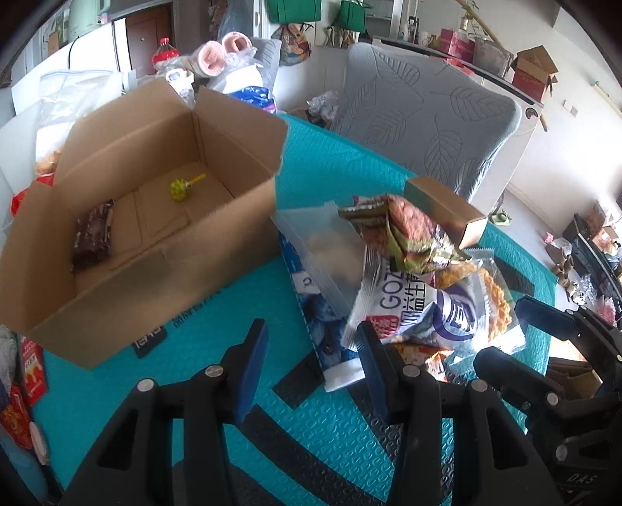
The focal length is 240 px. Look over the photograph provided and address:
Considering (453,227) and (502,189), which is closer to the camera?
(453,227)

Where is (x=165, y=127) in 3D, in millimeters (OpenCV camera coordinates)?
(-196, -183, 240)

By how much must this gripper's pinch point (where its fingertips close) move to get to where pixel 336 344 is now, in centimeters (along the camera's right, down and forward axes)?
(1.7, 1.7, 1.5)

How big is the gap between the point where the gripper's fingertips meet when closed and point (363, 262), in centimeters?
4.9

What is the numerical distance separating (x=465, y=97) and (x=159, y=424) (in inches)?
24.20

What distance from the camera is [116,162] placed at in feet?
0.72

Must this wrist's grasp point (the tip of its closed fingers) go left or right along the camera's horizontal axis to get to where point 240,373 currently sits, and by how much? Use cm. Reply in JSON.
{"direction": "left", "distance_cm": 2.5}

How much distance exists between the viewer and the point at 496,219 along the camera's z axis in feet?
4.60

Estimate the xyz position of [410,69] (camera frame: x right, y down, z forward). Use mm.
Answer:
(236, -455, 385)

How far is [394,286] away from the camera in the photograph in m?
0.13

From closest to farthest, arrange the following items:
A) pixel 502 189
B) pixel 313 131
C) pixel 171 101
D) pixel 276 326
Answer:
1. pixel 276 326
2. pixel 171 101
3. pixel 313 131
4. pixel 502 189

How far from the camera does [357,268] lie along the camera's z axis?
0.470 ft

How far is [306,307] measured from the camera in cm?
16.5

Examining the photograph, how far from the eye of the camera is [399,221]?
0.442ft

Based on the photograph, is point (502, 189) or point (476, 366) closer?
point (476, 366)

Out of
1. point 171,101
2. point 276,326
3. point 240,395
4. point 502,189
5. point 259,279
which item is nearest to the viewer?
point 240,395

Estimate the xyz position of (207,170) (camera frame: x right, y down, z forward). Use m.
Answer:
(-0.144, -0.130, 0.294)

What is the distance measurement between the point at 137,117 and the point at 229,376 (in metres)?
0.37

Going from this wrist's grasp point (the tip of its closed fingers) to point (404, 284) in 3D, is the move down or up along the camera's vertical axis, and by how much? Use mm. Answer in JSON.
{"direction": "up", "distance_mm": 23}

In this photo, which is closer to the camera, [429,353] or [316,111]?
[429,353]

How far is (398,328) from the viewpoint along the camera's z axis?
0.12m

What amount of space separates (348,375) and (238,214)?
0.408 feet

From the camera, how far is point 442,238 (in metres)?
0.16

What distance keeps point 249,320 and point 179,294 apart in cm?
5.9

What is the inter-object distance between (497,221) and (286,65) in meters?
2.06

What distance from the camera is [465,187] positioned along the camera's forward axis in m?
0.40

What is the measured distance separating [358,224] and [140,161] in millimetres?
305
